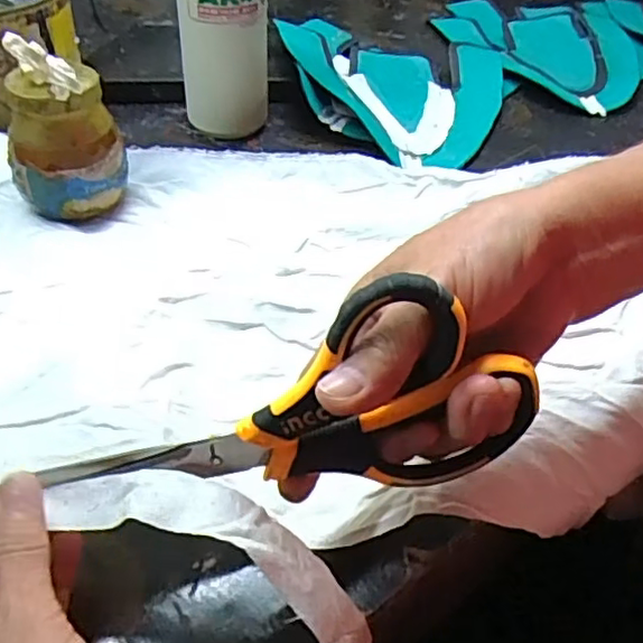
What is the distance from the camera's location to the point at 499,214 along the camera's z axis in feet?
0.82

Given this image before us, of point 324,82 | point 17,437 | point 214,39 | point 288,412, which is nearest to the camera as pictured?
point 288,412

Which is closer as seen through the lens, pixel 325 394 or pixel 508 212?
pixel 325 394

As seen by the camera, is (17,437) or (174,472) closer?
(174,472)

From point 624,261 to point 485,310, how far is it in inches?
2.73

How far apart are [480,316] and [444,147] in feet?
1.11

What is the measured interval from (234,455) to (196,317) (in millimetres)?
151

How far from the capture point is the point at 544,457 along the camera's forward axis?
307 millimetres

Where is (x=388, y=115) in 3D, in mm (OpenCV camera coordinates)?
(56, -172, 557)

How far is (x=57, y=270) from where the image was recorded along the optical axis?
420 mm

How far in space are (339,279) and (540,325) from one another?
0.602ft

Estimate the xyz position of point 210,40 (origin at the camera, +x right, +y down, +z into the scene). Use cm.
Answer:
(-8.3, -21.1, 50.4)

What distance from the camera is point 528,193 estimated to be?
0.855 feet

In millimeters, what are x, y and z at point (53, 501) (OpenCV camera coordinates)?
(-101, 68, 268)

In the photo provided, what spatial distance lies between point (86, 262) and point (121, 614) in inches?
8.77

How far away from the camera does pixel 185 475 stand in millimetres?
262

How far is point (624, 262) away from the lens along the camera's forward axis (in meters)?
0.27

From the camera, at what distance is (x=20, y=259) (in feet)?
1.40

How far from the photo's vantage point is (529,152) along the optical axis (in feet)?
1.88

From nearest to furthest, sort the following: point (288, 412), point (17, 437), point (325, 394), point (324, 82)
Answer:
point (325, 394) < point (288, 412) < point (17, 437) < point (324, 82)

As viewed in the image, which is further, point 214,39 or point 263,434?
point 214,39

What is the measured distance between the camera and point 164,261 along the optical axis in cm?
43.1

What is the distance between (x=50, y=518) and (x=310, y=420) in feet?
0.34
